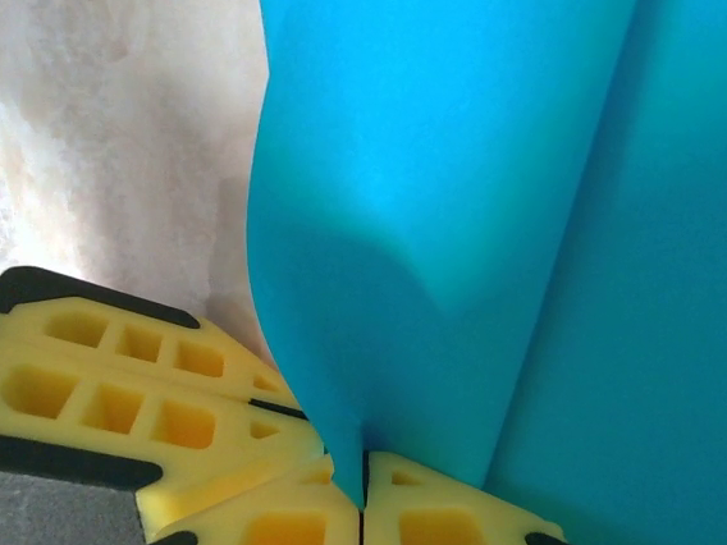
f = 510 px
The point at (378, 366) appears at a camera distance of 0.077m.
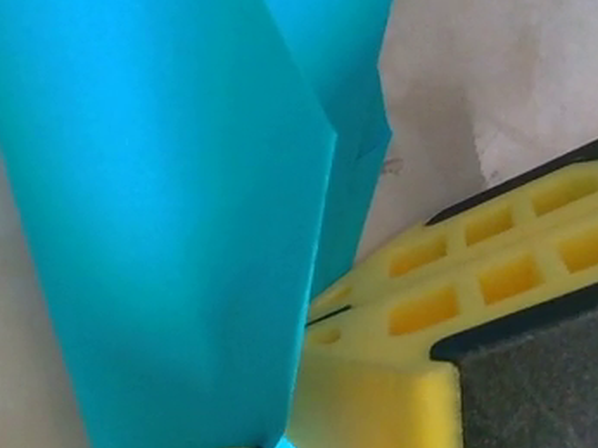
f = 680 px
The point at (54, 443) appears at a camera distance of 0.093m.
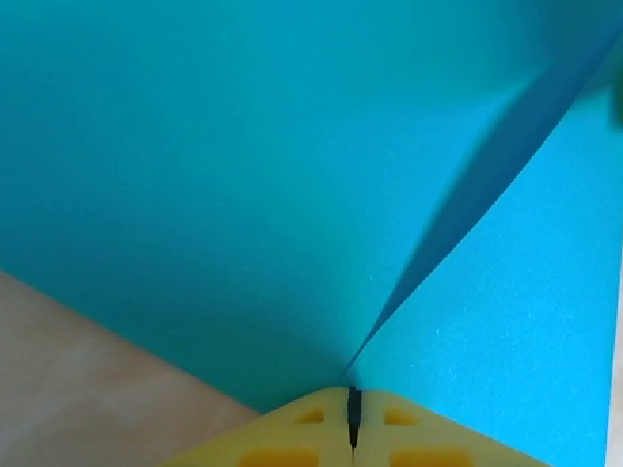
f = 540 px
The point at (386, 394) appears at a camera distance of 0.087m.
